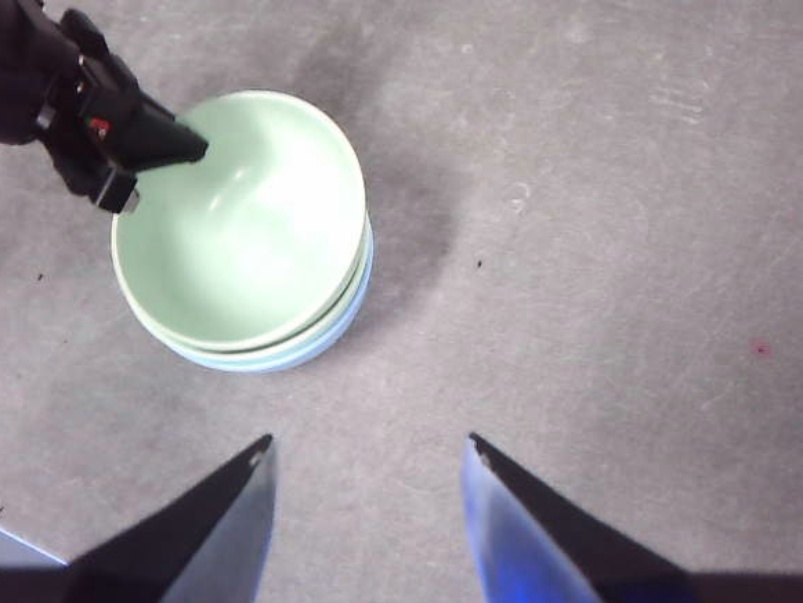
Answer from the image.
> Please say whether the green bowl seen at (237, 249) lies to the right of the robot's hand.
No
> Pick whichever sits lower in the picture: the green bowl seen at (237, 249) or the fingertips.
The fingertips
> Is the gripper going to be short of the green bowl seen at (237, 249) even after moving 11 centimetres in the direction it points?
Yes
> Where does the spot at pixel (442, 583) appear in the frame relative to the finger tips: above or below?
Below
